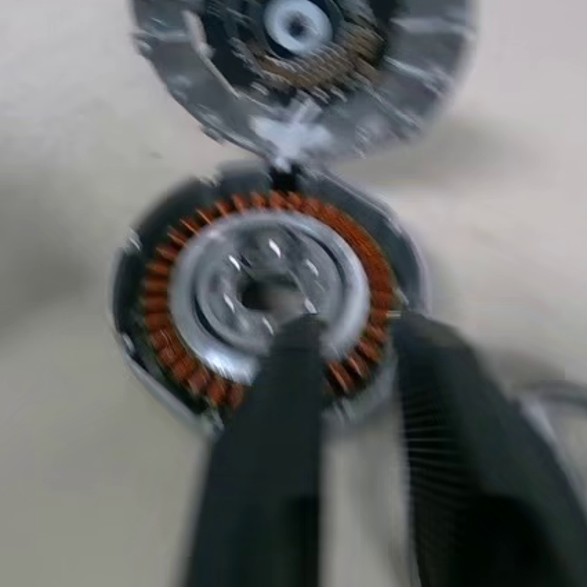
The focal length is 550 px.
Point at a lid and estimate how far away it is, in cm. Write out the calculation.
Pixel: (310, 49)
Edge pixels: (141, 52), (466, 52)
Size in pixels = 466 - 141 = 325 px
Real size ≈ 9.3 cm
Distance = focal length × real size / size in pixels = 550 × 9.3 / 325 = 15.7 cm
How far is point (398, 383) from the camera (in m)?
0.092
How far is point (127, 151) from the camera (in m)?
0.228
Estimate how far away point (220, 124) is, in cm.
18.0
